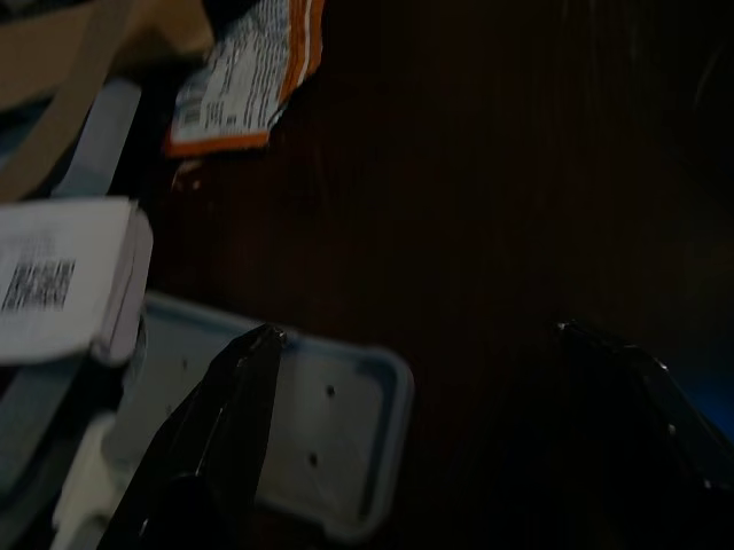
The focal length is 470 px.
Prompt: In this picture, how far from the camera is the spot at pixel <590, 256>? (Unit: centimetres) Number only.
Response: 13

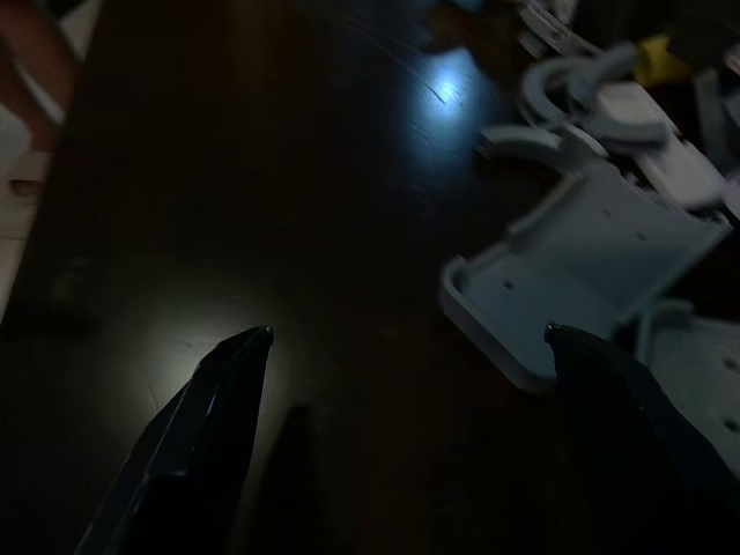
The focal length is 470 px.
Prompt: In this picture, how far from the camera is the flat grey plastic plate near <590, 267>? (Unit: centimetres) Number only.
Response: 15

